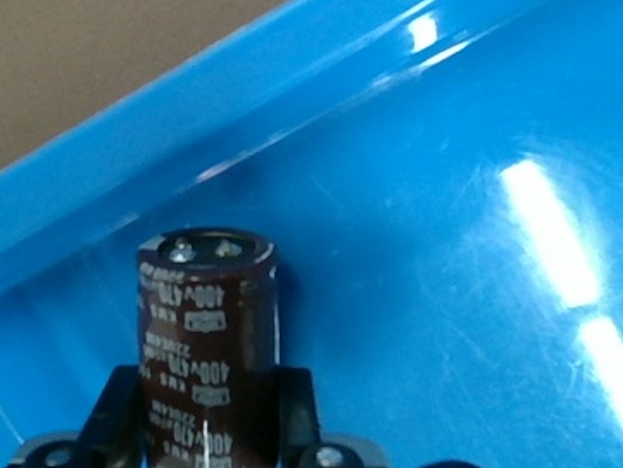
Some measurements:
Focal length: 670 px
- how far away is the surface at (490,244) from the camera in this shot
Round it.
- Roughly 16cm.
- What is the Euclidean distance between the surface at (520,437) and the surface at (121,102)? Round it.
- Roughly 12cm.
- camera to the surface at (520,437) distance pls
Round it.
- Roughly 17cm.
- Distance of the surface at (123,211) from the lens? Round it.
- Roughly 15cm.
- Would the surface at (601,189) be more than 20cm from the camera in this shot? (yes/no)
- No.
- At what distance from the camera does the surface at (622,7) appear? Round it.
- Roughly 14cm.
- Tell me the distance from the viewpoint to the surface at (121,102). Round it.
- Roughly 12cm.
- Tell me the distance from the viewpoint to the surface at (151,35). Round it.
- Roughly 15cm.
